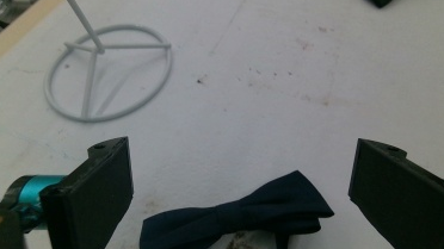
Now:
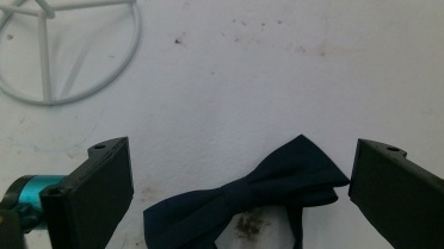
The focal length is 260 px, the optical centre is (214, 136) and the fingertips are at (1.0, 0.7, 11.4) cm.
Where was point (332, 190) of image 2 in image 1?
[317, 219]
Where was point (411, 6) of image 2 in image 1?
[412, 70]
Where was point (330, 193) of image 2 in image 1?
[315, 222]
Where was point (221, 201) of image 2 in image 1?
[213, 218]
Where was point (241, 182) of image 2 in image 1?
[234, 204]
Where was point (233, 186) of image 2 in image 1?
[226, 206]
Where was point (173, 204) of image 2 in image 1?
[170, 216]
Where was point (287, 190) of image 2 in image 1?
[274, 214]
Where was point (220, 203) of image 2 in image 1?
[212, 219]
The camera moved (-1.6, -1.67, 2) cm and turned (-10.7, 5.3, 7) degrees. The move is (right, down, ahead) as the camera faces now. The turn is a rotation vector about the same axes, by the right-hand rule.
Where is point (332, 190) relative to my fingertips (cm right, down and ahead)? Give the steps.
Match in image 1: (317, 219)
Lens distortion: small
With the camera's turn undone = (317, 219) rotated by (10.7, -5.3, -7) degrees = (293, 156)
Disparity in x = 293 - 332 = -39 px
Pixels from centre = 293 - 214 = 79 px
Depth = (focal length × move right - pixels from centre × move ahead) / disparity = (260 × (-1.6) - 79 × 2) / (-39) = (-416 - 158) / (-39) = -574 / (-39) = 14.7 cm
Right of the camera = (x - centre x) × depth / focal length = (332 - 214) × 14.7 / 260 = 6.7 cm
Down from the camera = (y - centre y) × depth / focal length = (190 - 136) × 14.7 / 260 = 3.1 cm
Offset = (right, down, depth) - fingertips = (6.7, 3.1, 14.7) - (1.0, 0.7, 11.4) = (5.7, 2.4, 3.3) cm
Between the fingers? no
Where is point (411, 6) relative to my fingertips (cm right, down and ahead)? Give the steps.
Match in image 1: (412, 70)
Lens distortion: small
With the camera's turn undone = (412, 70) rotated by (10.7, -5.3, -7) degrees = (377, -2)
Disparity in x = 377 - 411 = -34 px
Pixels from centre = 377 - 214 = 163 px
Depth = (focal length × move right - pixels from centre × move ahead) / disparity = (260 × (-1.6) - 163 × 2) / (-34) = (-416 - 326) / (-34) = -742 / (-34) = 21.8 cm
Right of the camera ≈ 16.6 cm
Down from the camera ≈ -11.1 cm
Offset = (right, down, depth) - fingertips = (16.6, -11.1, 21.8) - (1.0, 0.7, 11.4) = (15.6, -11.8, 10.4) cm
Between the fingers? no
